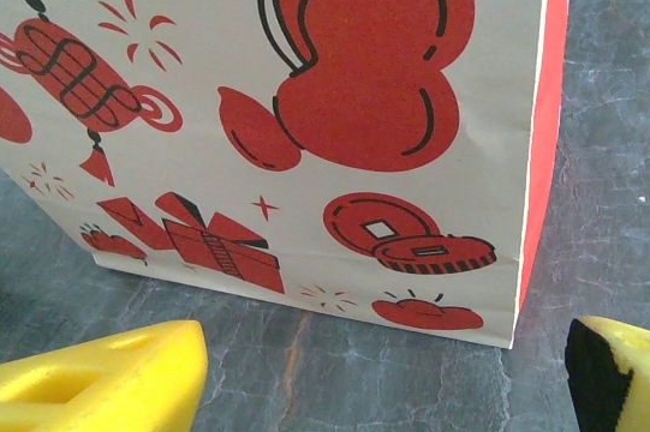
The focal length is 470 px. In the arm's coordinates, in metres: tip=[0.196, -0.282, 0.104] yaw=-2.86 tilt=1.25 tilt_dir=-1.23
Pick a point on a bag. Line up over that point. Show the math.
Bag: pixel (279, 93)
Where the gripper would land: below the image
Offset right in the image ≈ -0.018 m
Offset up in the image ≈ 0.049 m
Image right, in the arm's axes = (cos(yaw), sin(yaw)) = (cos(-2.86), sin(-2.86)) = (-0.961, -0.278)
Image up, in the arm's axes = (-sin(yaw), cos(yaw)) = (0.278, -0.961)
Move = offset right · image right + offset up · image up = -0.018 · (-0.961, -0.278) + 0.049 · (0.278, -0.961) = (0.031, -0.042) m
Goal = tip + move = (0.196, -0.282) + (0.031, -0.042) = (0.227, -0.324) m
Distance to move = √(0.031² + (-0.042)²) = 0.052 m
Lined up to begin with (within 0.02 m)? 0.052 ≥ 0.02, so no
